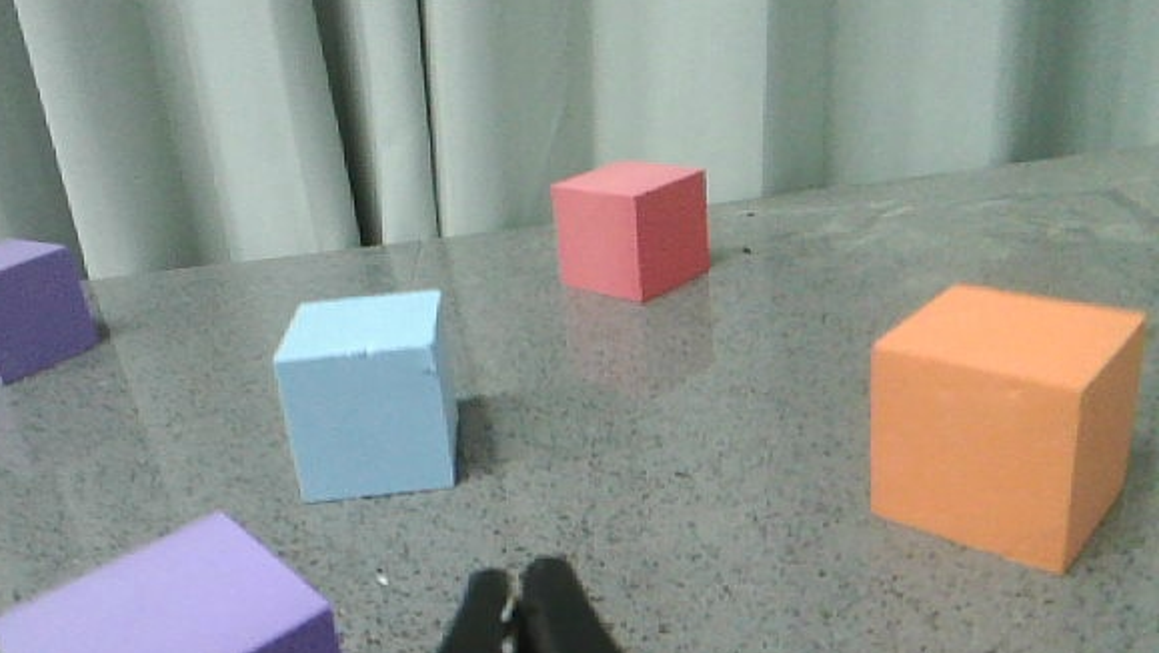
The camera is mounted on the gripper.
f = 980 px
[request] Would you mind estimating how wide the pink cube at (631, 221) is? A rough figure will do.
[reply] 8 cm
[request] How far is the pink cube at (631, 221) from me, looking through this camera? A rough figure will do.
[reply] 52 cm
